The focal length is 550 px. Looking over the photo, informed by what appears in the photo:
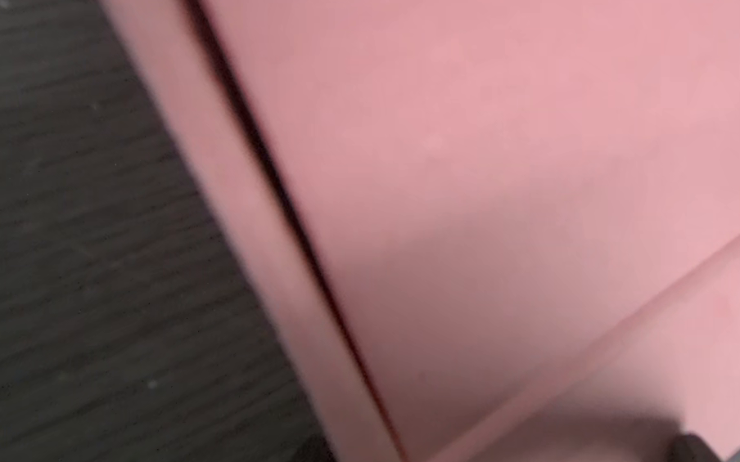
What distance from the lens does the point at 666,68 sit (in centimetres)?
7.1

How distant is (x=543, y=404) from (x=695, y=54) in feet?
0.174

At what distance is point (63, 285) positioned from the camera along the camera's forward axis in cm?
9.9

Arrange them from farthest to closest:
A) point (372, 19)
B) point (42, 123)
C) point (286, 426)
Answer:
point (286, 426), point (42, 123), point (372, 19)

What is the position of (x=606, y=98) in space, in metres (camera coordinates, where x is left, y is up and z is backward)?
(-0.032, 0.017, -0.069)

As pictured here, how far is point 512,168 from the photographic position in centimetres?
6.8

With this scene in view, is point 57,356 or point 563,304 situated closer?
point 563,304

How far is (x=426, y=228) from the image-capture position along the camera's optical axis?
67 millimetres

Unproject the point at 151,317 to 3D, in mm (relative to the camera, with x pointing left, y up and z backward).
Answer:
(34, -12, -103)

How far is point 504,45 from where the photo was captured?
64mm

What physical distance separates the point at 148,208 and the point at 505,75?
2.47 inches

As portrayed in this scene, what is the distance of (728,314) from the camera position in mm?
86

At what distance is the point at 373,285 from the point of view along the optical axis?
0.221ft

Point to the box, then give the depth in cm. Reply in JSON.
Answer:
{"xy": [541, 29], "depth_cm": 6.4}

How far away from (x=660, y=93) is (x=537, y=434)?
0.050m

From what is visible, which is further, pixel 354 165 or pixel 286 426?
pixel 286 426

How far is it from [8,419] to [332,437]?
2.25 inches

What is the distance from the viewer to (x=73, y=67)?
9.2cm
